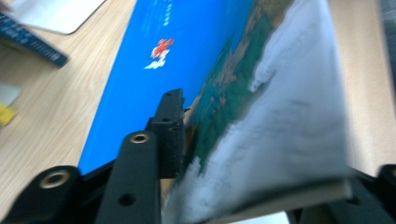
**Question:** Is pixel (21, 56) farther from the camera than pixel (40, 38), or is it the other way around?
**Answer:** Between pixel (21, 56) and pixel (40, 38), the greater distance from the camera belongs to pixel (21, 56).

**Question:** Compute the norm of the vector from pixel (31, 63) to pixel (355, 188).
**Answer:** Straight-line distance, pixel (31, 63) to pixel (355, 188): 301 mm.

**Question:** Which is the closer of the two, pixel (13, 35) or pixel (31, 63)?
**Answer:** Checking pixel (13, 35) against pixel (31, 63), the one with less depth is pixel (13, 35).

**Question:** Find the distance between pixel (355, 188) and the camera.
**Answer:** In camera coordinates, pixel (355, 188) has a depth of 53 mm.

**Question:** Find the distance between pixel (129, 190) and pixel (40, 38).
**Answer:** Between pixel (129, 190) and pixel (40, 38), the distance is 214 mm.

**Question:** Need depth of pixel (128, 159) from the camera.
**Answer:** Pixel (128, 159) has a depth from the camera of 63 mm.

